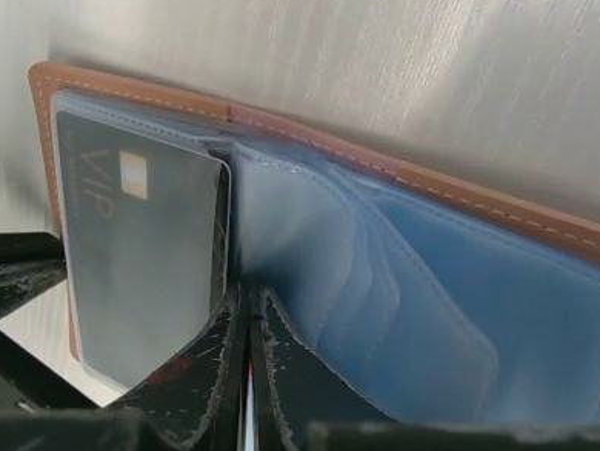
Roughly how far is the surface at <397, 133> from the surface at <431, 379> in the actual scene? 0.052 meters
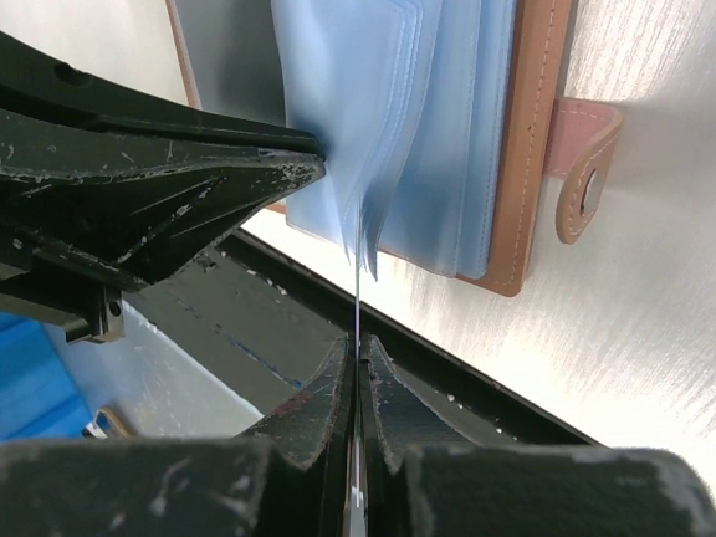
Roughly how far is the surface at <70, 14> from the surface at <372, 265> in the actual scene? 0.219 meters
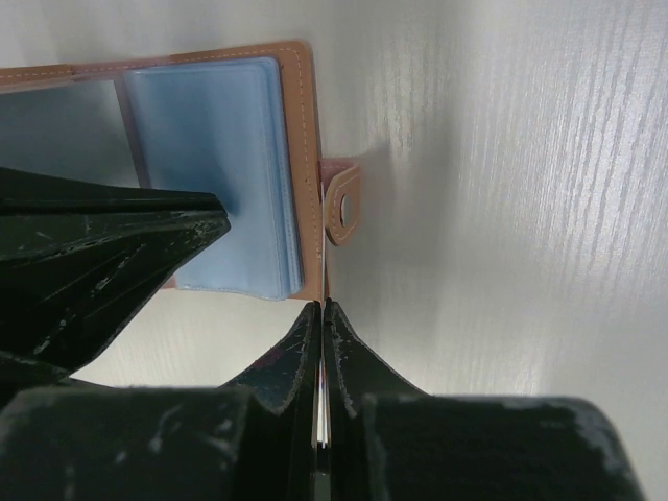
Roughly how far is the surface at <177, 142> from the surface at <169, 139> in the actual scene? 0.004 meters
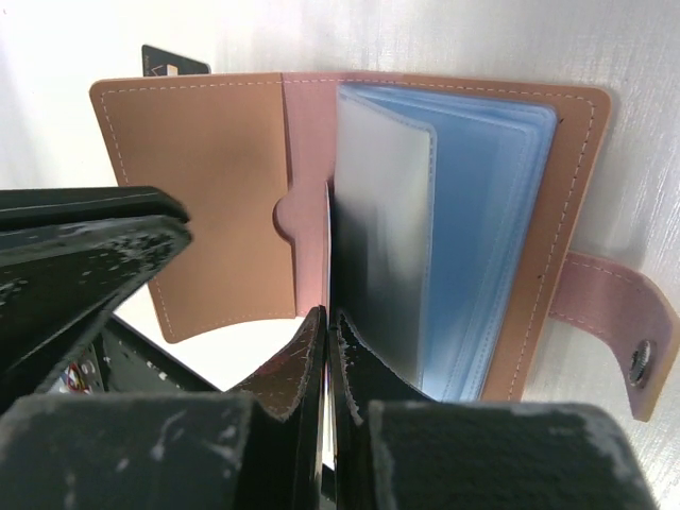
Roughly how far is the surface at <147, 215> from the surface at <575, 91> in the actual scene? 0.110 meters
